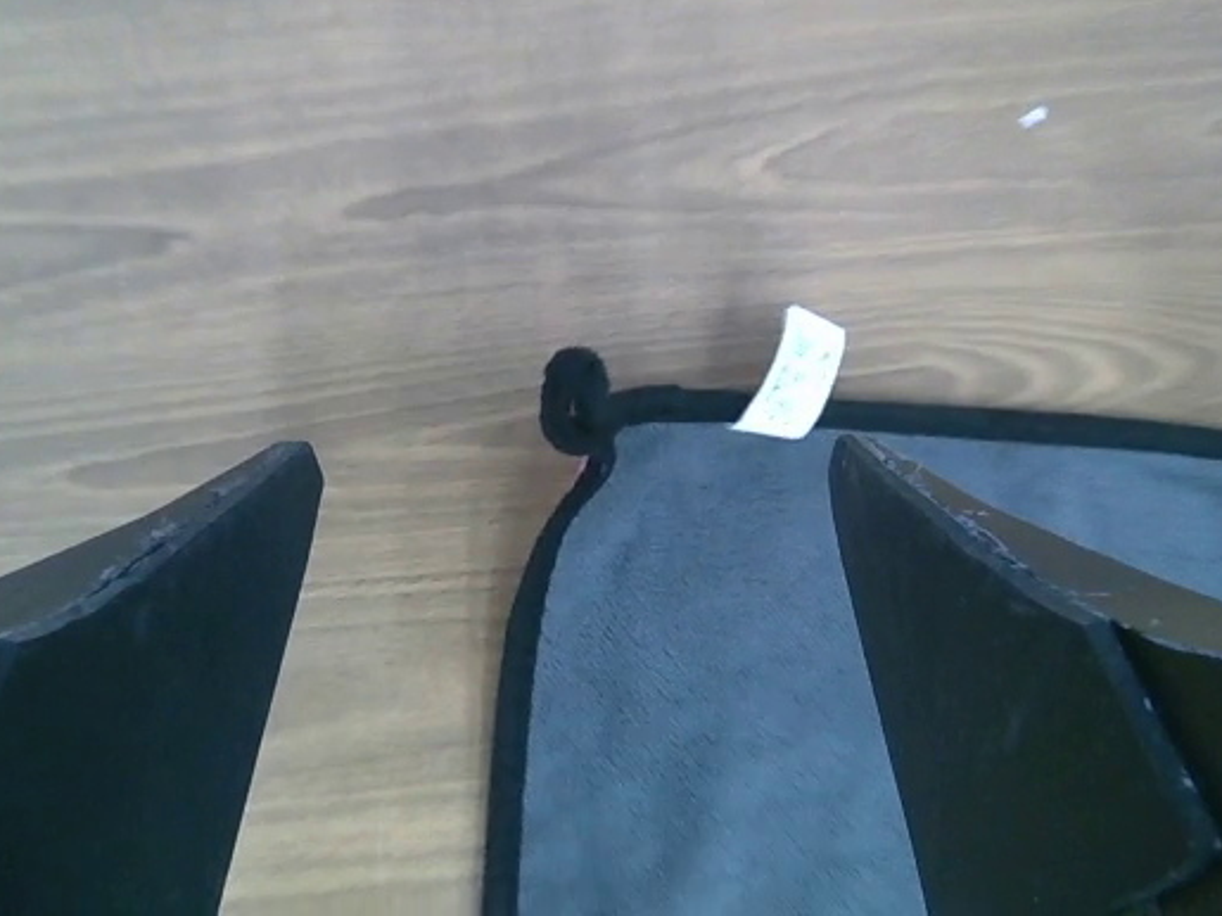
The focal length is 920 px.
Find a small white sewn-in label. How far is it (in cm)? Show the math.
Position in the image: (793, 395)
Endpoints: (770, 369), (829, 396)
Span in pixels = sqrt((829 - 770)**2 + (396 - 369)**2) = 65 px
Real span ~ 2.0 cm
Depth = focal length * real span / span in pixels = 920 * 2.0 / 65 = 28.3 cm
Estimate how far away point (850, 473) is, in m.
0.14
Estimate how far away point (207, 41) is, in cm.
30.4
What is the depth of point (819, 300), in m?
0.29
